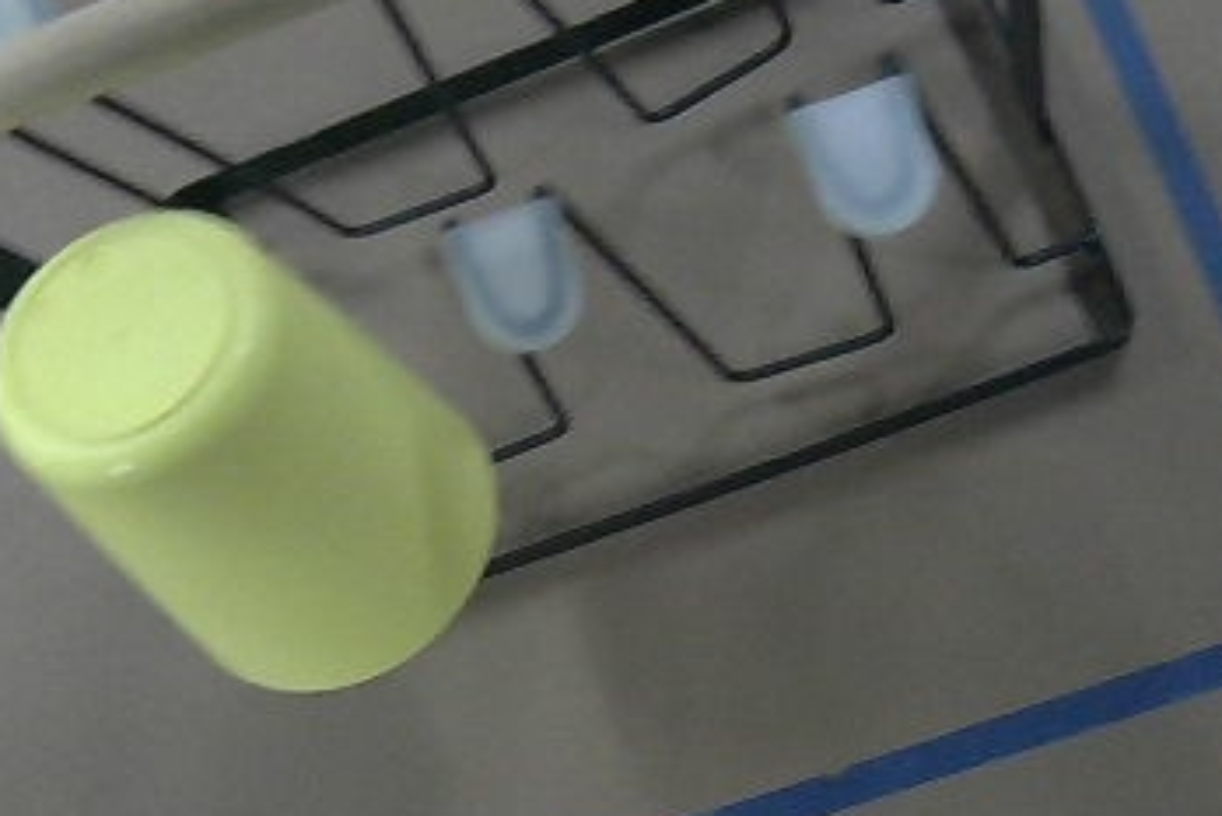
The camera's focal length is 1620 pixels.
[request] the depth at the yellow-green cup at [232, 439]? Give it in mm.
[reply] 283 millimetres
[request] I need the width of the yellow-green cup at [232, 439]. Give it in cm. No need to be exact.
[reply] 6 centimetres
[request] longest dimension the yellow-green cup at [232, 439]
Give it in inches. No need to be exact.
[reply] 4 inches
